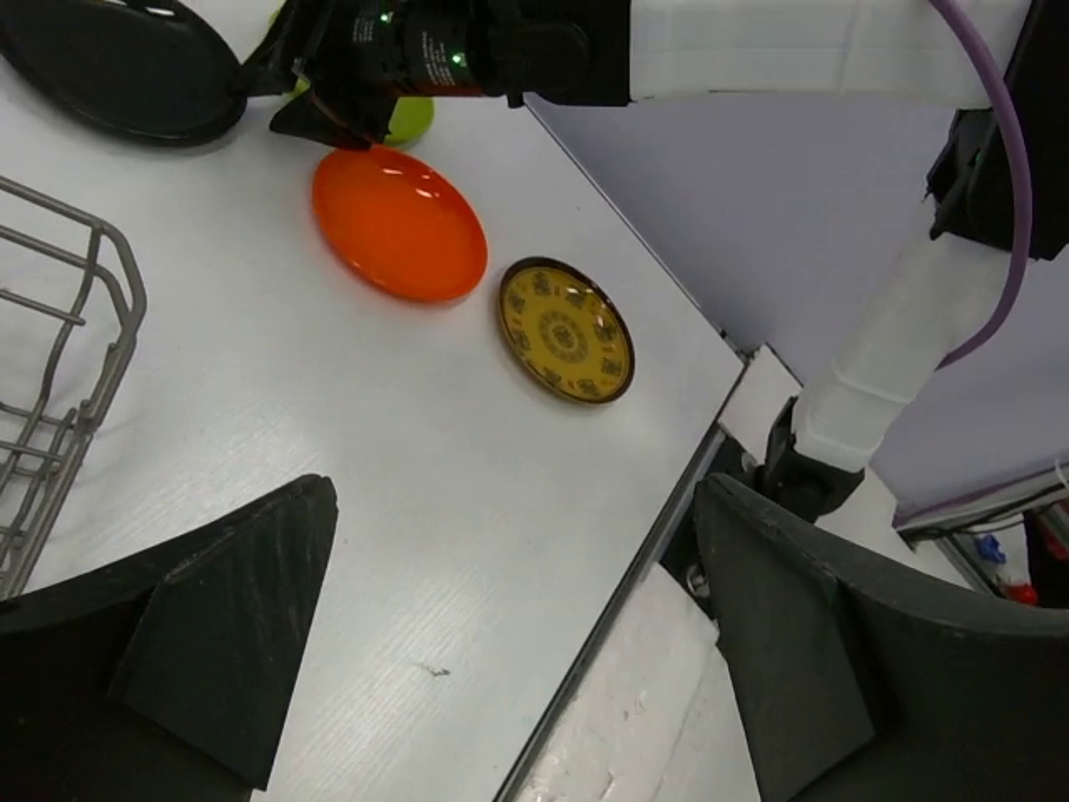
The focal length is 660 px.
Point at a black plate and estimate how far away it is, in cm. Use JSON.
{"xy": [142, 71], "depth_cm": 44.5}
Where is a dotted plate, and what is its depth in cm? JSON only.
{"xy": [562, 326], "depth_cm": 59.8}
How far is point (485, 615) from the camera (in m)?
0.425
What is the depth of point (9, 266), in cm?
34.7
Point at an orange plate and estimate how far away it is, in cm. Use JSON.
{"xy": [398, 224], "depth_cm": 52.8}
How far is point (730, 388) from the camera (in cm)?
73.1
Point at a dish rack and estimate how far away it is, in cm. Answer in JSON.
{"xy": [42, 458], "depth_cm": 31.1}
